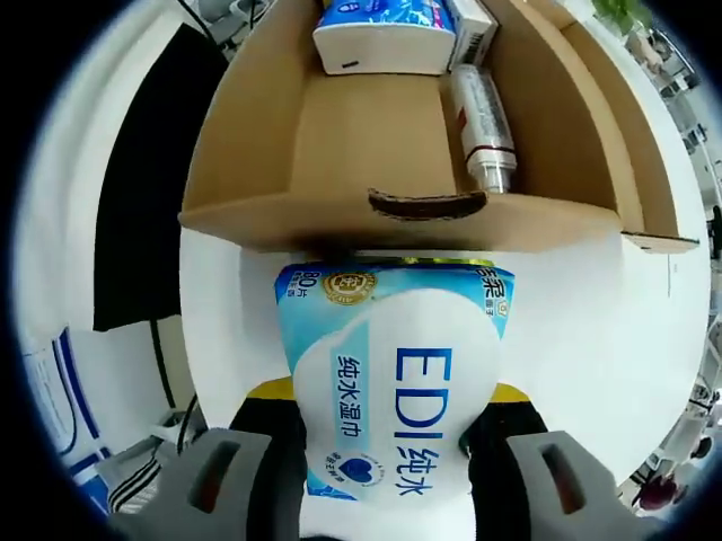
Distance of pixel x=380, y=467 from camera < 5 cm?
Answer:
no
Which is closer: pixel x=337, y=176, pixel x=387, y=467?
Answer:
pixel x=387, y=467
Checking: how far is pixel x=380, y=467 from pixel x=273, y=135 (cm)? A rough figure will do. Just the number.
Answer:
17
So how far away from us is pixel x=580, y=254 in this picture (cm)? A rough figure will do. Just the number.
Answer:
14
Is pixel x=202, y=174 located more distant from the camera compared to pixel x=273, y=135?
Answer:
no
